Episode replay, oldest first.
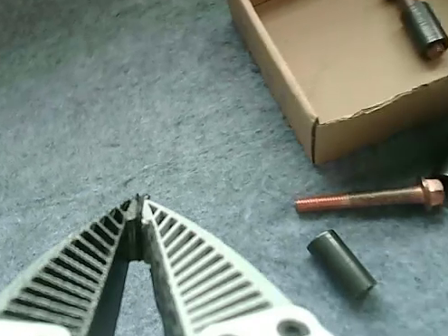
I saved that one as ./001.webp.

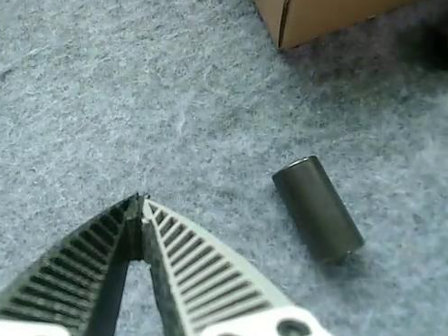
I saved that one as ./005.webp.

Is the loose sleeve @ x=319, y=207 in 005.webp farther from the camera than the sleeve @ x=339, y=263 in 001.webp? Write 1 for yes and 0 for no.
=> 0
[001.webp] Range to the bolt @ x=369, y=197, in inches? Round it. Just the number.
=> 9
